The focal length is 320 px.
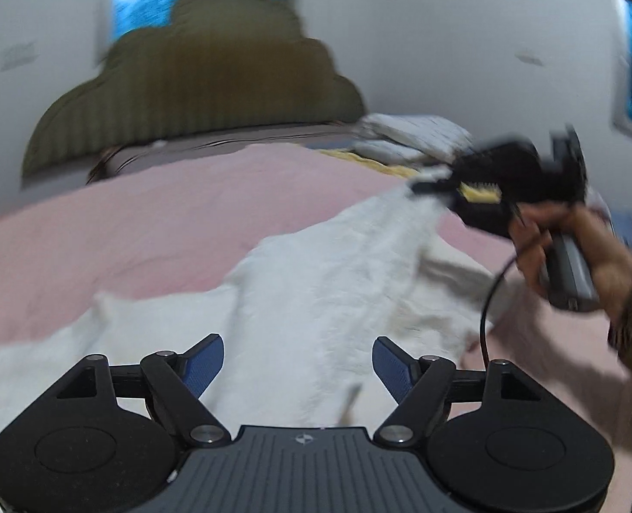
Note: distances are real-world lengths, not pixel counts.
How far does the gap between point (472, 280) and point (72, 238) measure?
48.8 cm

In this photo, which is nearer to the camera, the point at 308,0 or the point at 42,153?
the point at 42,153

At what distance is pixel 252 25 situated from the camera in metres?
1.307

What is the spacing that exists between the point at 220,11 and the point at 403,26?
1.204 meters

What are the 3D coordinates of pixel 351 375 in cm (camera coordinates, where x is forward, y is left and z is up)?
(19.9, -2.3, -7.7)

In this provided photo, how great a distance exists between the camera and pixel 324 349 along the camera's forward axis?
0.216 metres

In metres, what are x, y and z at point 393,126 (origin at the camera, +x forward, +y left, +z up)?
(0.956, -0.249, 0.414)

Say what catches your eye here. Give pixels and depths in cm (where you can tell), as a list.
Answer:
- black cable (483,327)
- pink bed (133,233): 35.7 cm
- green padded headboard (203,87): 129.6 cm

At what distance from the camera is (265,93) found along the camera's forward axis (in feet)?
5.046

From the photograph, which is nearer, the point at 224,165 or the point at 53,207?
the point at 53,207

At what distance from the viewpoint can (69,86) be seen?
0.894 meters

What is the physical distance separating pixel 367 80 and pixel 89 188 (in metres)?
2.017

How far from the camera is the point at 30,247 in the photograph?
312 millimetres

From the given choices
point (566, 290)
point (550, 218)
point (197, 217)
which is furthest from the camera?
point (197, 217)

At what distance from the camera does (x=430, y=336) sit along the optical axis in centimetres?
23.9

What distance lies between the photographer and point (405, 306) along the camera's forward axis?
26.9 centimetres

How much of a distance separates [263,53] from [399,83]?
0.969 meters

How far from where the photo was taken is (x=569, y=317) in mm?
266
